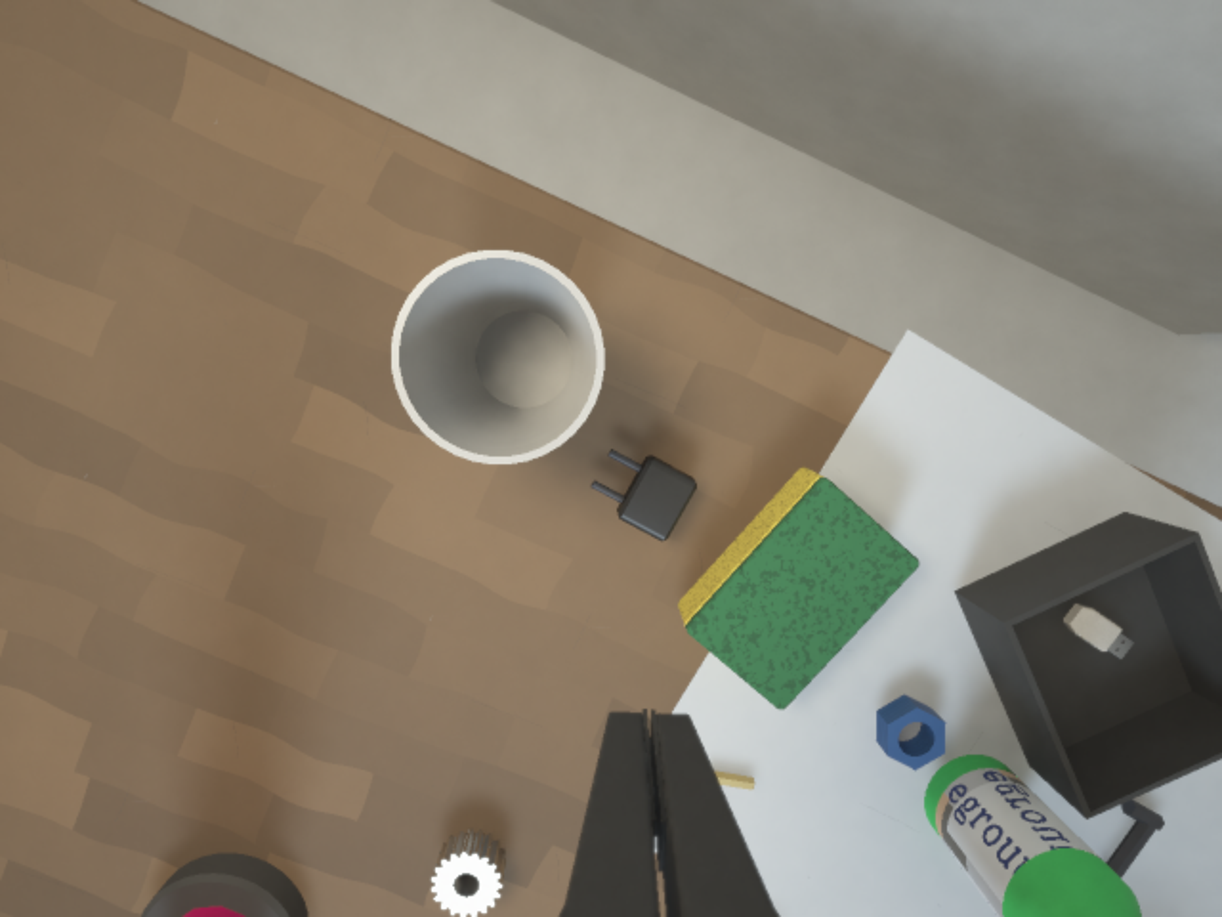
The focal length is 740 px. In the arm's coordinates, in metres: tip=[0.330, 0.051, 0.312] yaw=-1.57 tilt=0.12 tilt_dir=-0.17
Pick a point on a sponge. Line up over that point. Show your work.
Sponge: at (795, 587)
Where the gripper would land: (612, 492)
Error right in the image ≈ 0.093 m
Error up in the image ≈ -0.040 m
Image right, in the arm's axes = (cos(yaw), sin(yaw)) = (cos(-1.57), sin(-1.57)) = (0.001, -1.000)
Image up, in the arm's axes = (-sin(yaw), cos(yaw)) = (1.000, 0.001)
Move = error right × image right + error up × image up = 0.093 × (0.001, -1.000) + (-0.040) × (1.000, 0.001) = (-0.040, -0.093) m
Goal = tip + move = (0.330, 0.051) + (-0.040, -0.093) = (0.290, -0.042) m
Distance to move = √((-0.040)² + (-0.093)²) = 0.101 m
Lined up before moving (within 0.02 m)? 0.101 ≥ 0.02, so no
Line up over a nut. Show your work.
Nut: at (921, 742)
Where the gripper would land: (612, 492)
Error right in the image ≈ 0.181 m
Error up in the image ≈ -0.138 m
Image right, in the arm's axes = (cos(yaw), sin(yaw)) = (cos(-1.57), sin(-1.57)) = (0.001, -1.000)
Image up, in the arm's axes = (-sin(yaw), cos(yaw)) = (1.000, 0.001)
Move = error right × image right + error up × image up = 0.181 × (0.001, -1.000) + (-0.138) × (1.000, 0.001) = (-0.138, -0.181) m
Goal = tip + move = (0.330, 0.051) + (-0.138, -0.181) = (0.192, -0.130) m
Distance to move = √((-0.138)² + (-0.181)²) = 0.228 m
Lined up before moving (within 0.02 m)? 0.228 ≥ 0.02, so no
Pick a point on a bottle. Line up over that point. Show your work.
Bottle: at (1020, 845)
Where the gripper would land: (612, 492)
Error right in the image ≈ 0.201 m
Error up in the image ≈ -0.154 m
Image right, in the arm's axes = (cos(yaw), sin(yaw)) = (cos(-1.57), sin(-1.57)) = (0.001, -1.000)
Image up, in the arm's axes = (-sin(yaw), cos(yaw)) = (1.000, 0.001)
Move = error right × image right + error up × image up = 0.201 × (0.001, -1.000) + (-0.154) × (1.000, 0.001) = (-0.154, -0.201) m
Goal = tip + move = (0.330, 0.051) + (-0.154, -0.201) = (0.176, -0.150) m
Distance to move = √((-0.154)² + (-0.201)²) = 0.253 m
Lined up before moving (within 0.02 m)? 0.253 ≥ 0.02, so no
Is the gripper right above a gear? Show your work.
Gear: at (468, 885)
Where the gripper would land: (612, 492)
Error right in the image ≈ -0.073 m
Error up in the image ≈ -0.228 m
Image right, in the arm's axes = (cos(yaw), sin(yaw)) = (cos(-1.57), sin(-1.57)) = (0.001, -1.000)
Image up, in the arm's axes = (-sin(yaw), cos(yaw)) = (1.000, 0.001)
Move = error right × image right + error up × image up = -0.073 × (0.001, -1.000) + (-0.228) × (1.000, 0.001) = (-0.228, 0.073) m
Goal = tip + move = (0.330, 0.051) + (-0.228, 0.073) = (0.102, 0.124) m
Distance to move = √((-0.228)² + 0.073²) = 0.239 m
Lined up (within 0.02 m)? 0.239 ≥ 0.02, so no
